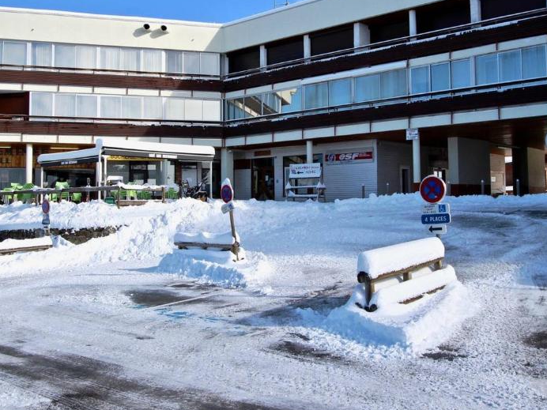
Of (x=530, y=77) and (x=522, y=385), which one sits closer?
(x=522, y=385)

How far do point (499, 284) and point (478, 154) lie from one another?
26.2 metres

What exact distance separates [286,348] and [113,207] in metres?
16.5

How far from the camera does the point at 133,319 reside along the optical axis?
29.3ft

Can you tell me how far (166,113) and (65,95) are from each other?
21.3ft

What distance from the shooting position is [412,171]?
37.3 meters

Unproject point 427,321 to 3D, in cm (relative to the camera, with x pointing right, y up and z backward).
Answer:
(187, -142, -734)

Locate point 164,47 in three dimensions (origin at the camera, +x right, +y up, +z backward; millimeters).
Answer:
(-7421, 10715, -39731)

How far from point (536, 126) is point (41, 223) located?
2401 centimetres

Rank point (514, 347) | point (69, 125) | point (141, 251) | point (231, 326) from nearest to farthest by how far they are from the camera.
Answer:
point (514, 347) < point (231, 326) < point (141, 251) < point (69, 125)

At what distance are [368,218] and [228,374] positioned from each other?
14443 mm

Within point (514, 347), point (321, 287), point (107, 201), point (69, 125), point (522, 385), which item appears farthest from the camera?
point (69, 125)

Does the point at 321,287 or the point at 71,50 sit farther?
the point at 71,50

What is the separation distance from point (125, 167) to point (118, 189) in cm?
1036

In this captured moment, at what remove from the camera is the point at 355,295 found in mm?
8040

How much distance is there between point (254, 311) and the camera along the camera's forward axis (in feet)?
30.4

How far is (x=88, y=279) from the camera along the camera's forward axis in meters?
13.2

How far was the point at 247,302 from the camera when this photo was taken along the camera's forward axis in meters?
9.99

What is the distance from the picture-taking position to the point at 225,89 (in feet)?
133

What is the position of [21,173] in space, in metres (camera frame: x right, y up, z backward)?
(-16.27, 2.06, -38.47)

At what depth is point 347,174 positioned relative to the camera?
35934mm

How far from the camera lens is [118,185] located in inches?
960

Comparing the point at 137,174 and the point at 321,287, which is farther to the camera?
the point at 137,174
